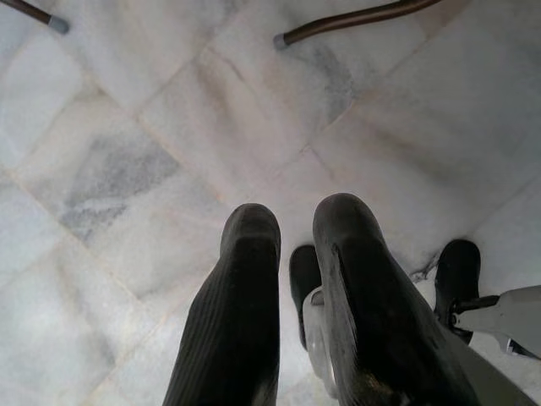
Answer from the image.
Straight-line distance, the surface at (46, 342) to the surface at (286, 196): 54 cm.
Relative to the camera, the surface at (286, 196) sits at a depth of 65 cm.
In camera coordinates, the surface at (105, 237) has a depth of 67 cm.
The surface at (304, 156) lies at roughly 65 cm from the camera.
